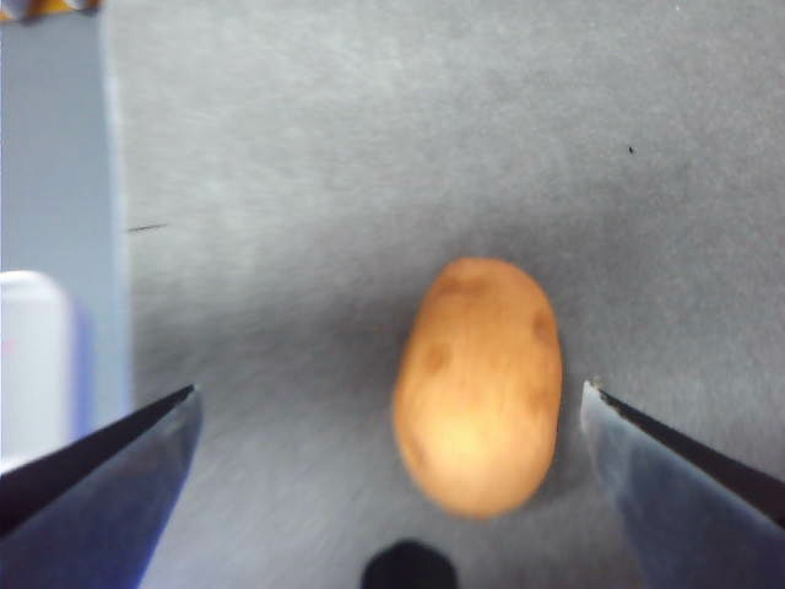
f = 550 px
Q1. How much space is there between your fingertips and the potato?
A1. Around 2.3 inches

